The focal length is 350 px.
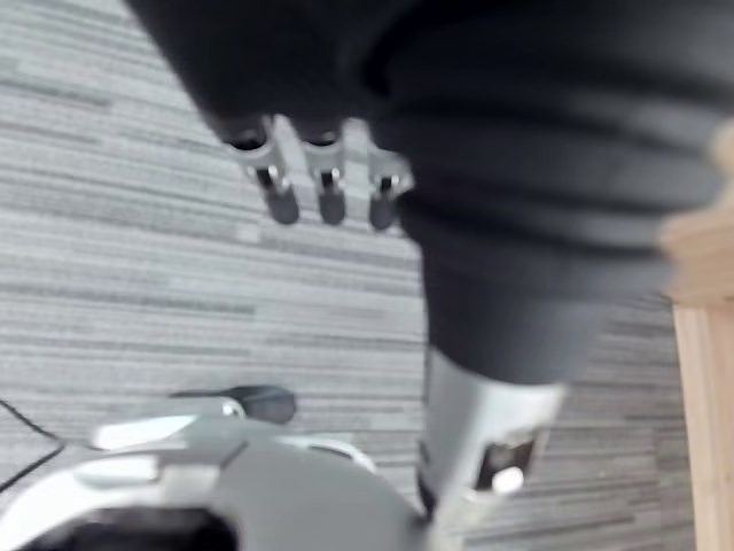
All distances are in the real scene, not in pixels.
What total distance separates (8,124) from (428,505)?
2.663ft

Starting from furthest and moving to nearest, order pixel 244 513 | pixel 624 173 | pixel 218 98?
pixel 244 513
pixel 218 98
pixel 624 173

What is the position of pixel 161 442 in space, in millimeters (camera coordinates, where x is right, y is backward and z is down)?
(-107, -174, 79)

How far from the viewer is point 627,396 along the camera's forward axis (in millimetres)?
815

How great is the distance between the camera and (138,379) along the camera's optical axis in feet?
1.74

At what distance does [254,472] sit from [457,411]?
10.0cm

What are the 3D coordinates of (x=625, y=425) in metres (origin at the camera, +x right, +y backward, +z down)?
(0.579, -0.797, 0.325)

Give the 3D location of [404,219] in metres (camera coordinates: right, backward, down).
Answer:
(0.006, -0.066, -0.012)

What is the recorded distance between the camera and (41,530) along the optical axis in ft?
0.40

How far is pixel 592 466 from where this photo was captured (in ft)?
2.45

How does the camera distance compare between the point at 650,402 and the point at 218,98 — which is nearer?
the point at 218,98

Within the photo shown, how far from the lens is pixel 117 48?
61.7cm

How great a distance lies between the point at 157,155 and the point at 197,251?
0.18 meters

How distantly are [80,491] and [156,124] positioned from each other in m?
0.66

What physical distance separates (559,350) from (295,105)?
68 mm

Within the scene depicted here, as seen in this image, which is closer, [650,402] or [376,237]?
[376,237]

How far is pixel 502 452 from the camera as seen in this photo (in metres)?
0.08

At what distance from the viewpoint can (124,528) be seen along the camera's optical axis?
5.09 inches

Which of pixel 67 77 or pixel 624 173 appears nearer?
pixel 624 173

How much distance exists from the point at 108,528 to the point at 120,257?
54.2 cm

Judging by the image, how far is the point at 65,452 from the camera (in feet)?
1.64

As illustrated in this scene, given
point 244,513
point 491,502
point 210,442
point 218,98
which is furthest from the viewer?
point 210,442

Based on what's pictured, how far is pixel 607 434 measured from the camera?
0.78 metres
